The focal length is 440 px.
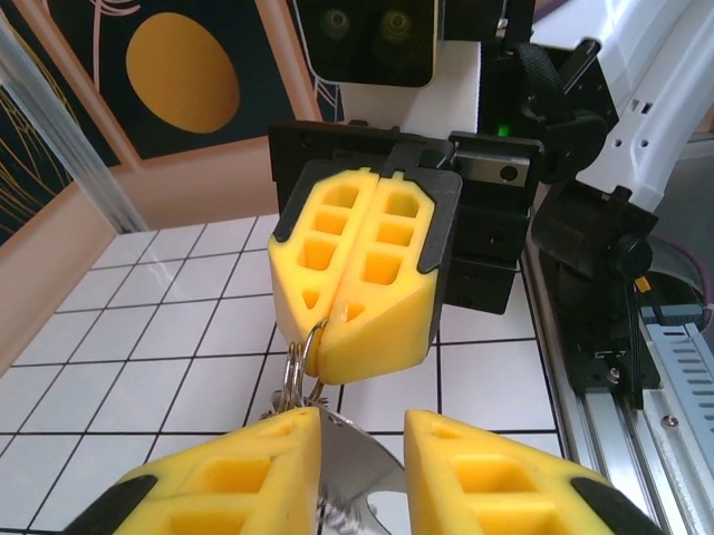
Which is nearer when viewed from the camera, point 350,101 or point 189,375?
point 350,101

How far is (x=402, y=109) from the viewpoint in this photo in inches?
6.51

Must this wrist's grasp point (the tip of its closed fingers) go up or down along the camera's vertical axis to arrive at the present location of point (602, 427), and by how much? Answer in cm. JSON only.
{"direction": "down", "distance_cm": 9.8}

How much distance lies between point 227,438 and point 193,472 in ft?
0.036

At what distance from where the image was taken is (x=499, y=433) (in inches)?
15.23

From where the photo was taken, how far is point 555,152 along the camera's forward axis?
0.241m

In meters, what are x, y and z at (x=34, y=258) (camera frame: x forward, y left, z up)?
(0.703, 0.516, 0.019)

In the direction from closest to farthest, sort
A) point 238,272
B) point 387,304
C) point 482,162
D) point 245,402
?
point 387,304 → point 482,162 → point 245,402 → point 238,272

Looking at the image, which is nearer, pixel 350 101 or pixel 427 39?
pixel 427 39

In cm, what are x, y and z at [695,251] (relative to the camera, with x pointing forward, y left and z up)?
(47.6, -37.2, 2.0)

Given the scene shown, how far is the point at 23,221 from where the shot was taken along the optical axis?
0.694 metres

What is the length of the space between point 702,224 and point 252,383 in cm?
54.5

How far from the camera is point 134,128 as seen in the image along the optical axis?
750 millimetres

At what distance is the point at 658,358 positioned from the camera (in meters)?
0.399

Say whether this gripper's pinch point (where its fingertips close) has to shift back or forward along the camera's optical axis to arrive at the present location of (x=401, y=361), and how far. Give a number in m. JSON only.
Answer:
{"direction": "forward", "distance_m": 0.035}

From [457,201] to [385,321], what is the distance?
4.5 cm

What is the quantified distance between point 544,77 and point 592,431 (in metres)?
0.295

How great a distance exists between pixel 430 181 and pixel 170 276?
632 millimetres

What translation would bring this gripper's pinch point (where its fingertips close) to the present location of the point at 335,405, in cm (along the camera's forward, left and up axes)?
(35.3, 2.1, -10.3)

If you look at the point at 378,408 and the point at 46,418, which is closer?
the point at 378,408

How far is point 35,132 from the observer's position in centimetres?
72.8

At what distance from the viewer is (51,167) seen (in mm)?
751

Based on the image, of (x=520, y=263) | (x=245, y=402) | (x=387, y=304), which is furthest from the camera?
(x=520, y=263)

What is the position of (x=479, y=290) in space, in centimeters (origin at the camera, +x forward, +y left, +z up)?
(17.8, -5.0, -0.8)

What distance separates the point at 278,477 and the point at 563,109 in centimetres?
24.2

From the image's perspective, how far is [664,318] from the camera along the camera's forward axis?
1.409ft

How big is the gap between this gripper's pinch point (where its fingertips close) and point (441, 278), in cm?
5.0
